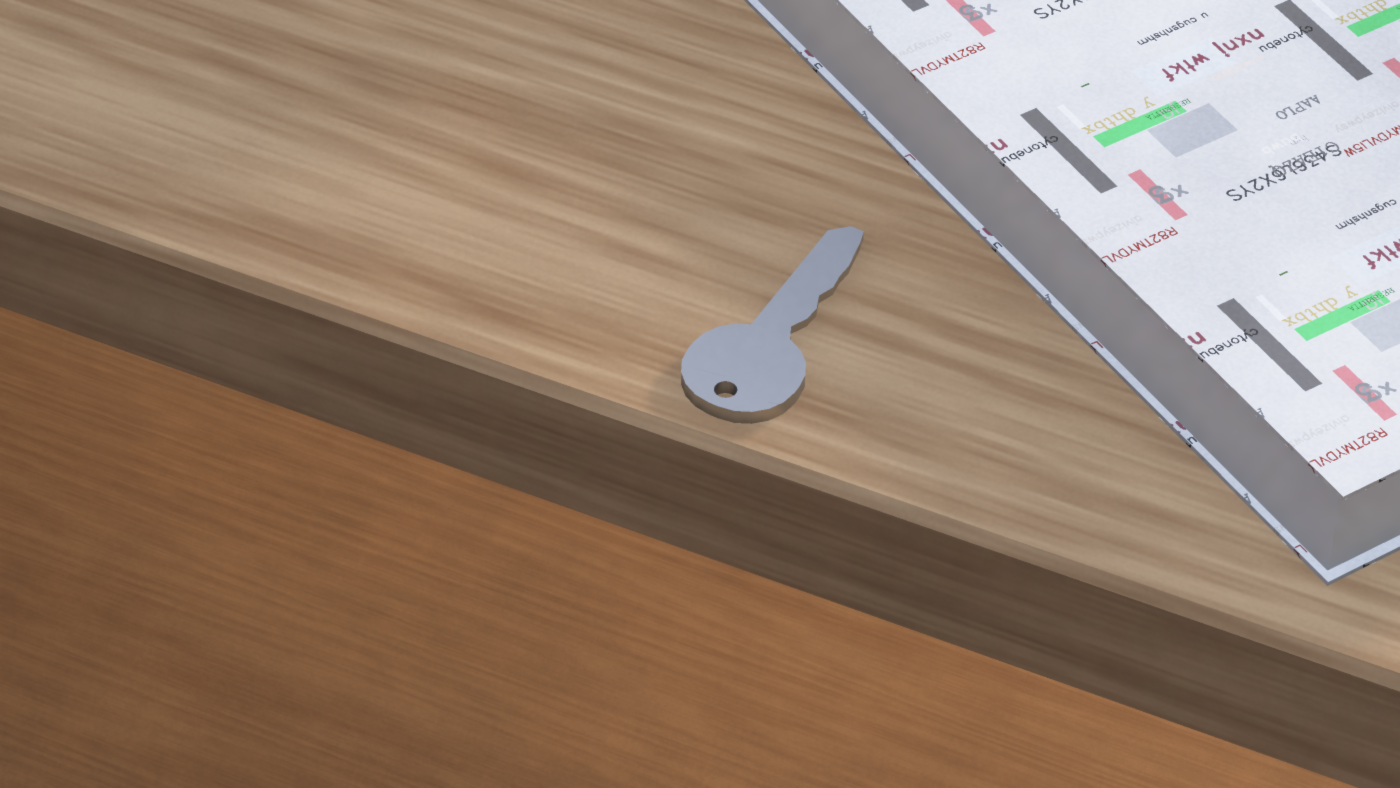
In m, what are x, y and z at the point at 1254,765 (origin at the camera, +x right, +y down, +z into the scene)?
(0.211, 0.141, 1.720)

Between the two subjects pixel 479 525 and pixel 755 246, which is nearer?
pixel 755 246

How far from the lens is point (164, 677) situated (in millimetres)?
1738

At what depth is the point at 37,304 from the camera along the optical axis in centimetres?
81.7

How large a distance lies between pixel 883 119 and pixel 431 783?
0.917m

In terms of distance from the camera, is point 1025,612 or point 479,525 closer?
point 1025,612

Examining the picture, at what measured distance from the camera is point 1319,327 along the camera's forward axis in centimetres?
75.5

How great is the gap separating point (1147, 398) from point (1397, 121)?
7.0 centimetres

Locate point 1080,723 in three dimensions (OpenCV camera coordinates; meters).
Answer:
(0.146, 0.126, 1.732)

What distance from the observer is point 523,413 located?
77.8cm

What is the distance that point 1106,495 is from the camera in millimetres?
756

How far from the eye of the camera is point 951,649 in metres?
1.758

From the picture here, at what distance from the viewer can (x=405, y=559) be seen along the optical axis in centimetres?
178.5

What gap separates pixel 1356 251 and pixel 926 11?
94 mm

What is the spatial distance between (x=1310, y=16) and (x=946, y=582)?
0.432 ft

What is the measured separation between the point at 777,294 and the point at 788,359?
17 mm

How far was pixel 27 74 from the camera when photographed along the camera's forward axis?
0.825 meters

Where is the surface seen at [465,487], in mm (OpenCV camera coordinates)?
(-94, 38, 1813)

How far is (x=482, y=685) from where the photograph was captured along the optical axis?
1.739 meters

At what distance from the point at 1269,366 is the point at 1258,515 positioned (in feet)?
0.083
